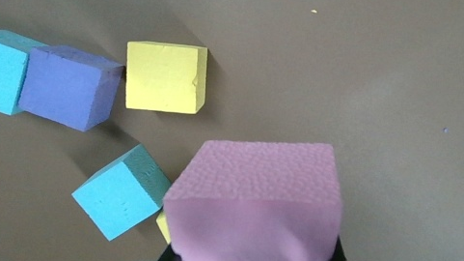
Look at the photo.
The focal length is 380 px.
- To slide the cyan block at [122, 192] toward the pink block at [252, 207], which way do I push it, right or left, from the camera's view?
- right
- Does a push to the left in the image carry the pink block at [252, 207] toward or away from the cyan block at [122, 192]?
- toward
- Suppose the photo is turned upside down. Does the yellow block at [166, 73] end up nearer the bottom than the pink block at [252, 207]?
- yes
- Tearing strips off a print of this image starting at its top, which of the cyan block at [122, 192] or the yellow block at [166, 73] is torn away first?
- the yellow block
- Towing the lilac block at [69, 90] and the pink block at [252, 207] away from the lens together, is the pink block at [252, 207] the trailing one?
- yes
- Knock the yellow block at [166, 73] into the lilac block at [69, 90]: which way does the lilac block at [69, 90] go on camera, left or right?
- left
